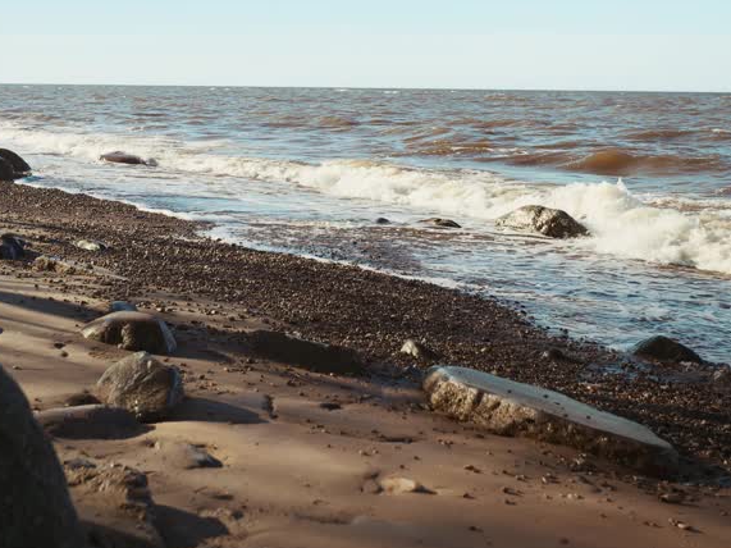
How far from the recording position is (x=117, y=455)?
12.4 ft

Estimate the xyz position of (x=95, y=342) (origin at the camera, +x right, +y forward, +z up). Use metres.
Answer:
(-1.83, 5.56, -0.46)

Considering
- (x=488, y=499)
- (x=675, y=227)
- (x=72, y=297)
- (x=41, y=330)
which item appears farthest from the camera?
(x=675, y=227)

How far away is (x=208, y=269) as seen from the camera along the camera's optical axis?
30.4ft

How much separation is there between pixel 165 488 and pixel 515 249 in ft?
32.0

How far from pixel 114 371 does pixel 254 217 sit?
399 inches

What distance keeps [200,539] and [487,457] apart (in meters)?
1.92

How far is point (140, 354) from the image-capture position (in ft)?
15.5

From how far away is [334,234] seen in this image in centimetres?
1302

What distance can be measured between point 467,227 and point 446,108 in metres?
47.2

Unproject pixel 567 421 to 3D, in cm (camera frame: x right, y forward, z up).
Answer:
(113, 496, -83)

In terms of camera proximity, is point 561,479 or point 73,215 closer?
point 561,479

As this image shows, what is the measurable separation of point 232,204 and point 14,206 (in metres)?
4.35

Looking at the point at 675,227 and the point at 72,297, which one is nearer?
the point at 72,297

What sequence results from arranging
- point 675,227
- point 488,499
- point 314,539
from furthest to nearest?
point 675,227, point 488,499, point 314,539

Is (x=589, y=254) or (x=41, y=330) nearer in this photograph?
(x=41, y=330)

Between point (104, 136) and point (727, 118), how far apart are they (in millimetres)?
33308

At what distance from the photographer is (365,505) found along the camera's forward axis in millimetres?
3700

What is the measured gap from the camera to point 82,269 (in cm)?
830

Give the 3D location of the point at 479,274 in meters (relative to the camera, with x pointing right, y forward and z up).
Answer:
(1.39, 10.62, 0.01)

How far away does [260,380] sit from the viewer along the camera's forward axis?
5.39m

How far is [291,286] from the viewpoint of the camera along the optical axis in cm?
883

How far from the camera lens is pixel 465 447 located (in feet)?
15.5
